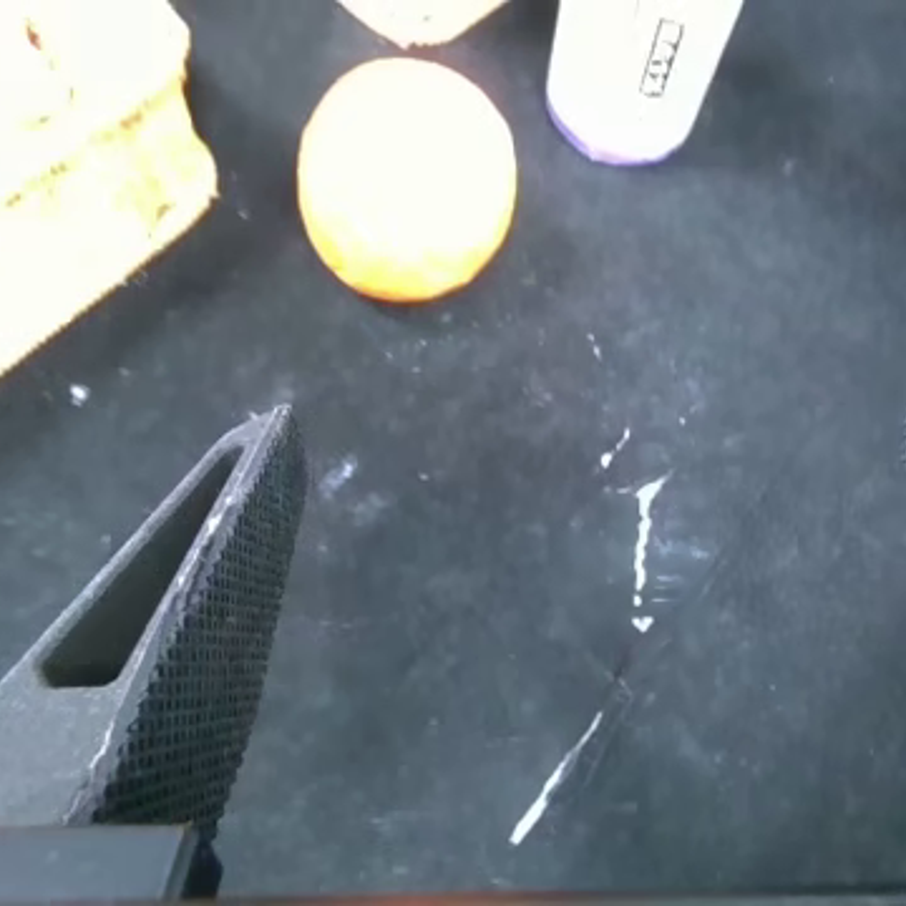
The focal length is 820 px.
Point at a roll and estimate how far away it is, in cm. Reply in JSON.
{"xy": [635, 71], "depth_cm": 29.5}
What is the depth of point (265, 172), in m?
0.310
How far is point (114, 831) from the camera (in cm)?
6.2
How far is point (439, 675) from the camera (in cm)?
25.3
